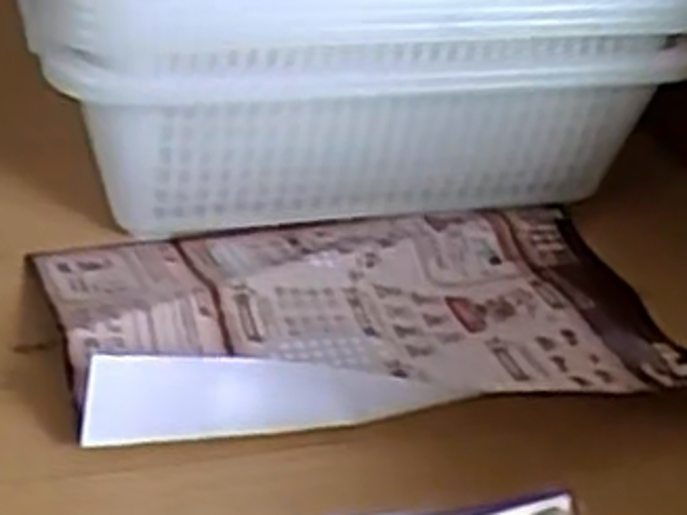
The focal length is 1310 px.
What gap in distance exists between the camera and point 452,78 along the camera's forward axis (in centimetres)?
63.9

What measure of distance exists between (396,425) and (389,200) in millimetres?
179

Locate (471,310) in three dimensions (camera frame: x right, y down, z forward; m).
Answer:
(0.064, 0.026, 0.661)

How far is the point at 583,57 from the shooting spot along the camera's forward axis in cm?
66.7

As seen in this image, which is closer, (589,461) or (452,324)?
(589,461)

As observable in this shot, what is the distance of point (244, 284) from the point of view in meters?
0.636

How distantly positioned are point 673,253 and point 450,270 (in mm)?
166

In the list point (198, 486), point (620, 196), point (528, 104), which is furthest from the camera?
point (620, 196)

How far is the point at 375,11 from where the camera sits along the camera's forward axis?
0.625 m

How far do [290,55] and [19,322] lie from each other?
17.8 centimetres

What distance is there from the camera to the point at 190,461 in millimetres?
546

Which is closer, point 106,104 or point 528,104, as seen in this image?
point 106,104

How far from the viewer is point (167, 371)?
53.3 centimetres

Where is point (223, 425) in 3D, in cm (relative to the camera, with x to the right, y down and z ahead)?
(-4.9, 6.9, 54.9)

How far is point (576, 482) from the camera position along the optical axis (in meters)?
0.556

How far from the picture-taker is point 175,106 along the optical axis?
60.8cm

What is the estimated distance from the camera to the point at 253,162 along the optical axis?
658 millimetres

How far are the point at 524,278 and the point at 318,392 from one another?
173 millimetres

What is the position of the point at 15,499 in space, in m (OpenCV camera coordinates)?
(-0.134, 0.098, 0.544)

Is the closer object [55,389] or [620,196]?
[55,389]

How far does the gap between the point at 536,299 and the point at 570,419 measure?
99mm

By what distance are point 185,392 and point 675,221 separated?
353 millimetres

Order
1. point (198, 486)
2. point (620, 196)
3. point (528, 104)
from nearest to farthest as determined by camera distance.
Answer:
point (198, 486) → point (528, 104) → point (620, 196)
